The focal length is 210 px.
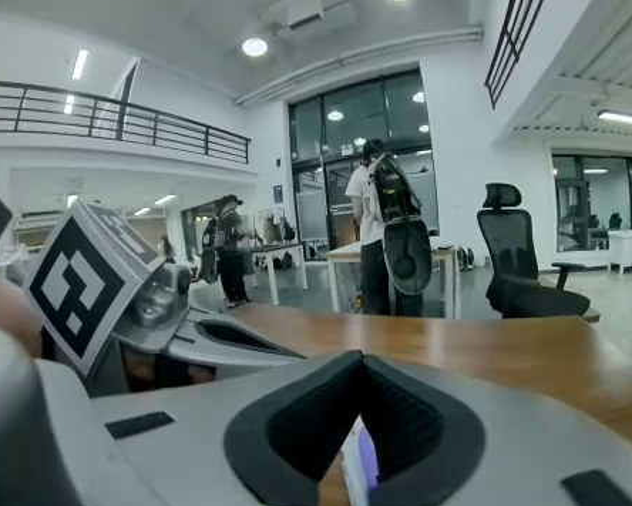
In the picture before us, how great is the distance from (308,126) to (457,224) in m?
4.087

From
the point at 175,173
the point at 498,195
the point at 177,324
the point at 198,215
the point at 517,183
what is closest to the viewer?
the point at 177,324

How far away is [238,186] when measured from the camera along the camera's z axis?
5.664 metres

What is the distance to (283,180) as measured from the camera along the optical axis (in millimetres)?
5066

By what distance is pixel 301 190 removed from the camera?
17.403 feet

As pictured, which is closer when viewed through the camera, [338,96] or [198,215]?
[338,96]

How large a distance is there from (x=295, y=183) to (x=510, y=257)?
4.989 m

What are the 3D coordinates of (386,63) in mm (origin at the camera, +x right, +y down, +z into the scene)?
(1212, -3870, 3318)

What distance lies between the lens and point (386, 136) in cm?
389.9

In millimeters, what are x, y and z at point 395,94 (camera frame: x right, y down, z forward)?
(1486, -3329, 3635)

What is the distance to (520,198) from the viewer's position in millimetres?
1009

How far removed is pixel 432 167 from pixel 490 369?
4227 mm

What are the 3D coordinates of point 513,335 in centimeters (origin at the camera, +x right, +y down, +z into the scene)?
(36.7, 16.7, 28.7)

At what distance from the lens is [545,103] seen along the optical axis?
57.12 inches

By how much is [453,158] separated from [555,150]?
208.8 cm

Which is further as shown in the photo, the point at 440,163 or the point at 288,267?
the point at 288,267

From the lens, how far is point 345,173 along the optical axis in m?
4.613

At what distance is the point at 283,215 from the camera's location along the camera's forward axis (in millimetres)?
5135

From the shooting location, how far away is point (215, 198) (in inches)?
240.07

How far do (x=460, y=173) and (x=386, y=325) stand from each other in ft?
12.696

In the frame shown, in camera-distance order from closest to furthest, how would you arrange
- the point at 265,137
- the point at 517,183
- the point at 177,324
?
the point at 177,324 < the point at 517,183 < the point at 265,137

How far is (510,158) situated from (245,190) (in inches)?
239.50

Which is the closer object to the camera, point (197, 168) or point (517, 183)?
point (517, 183)
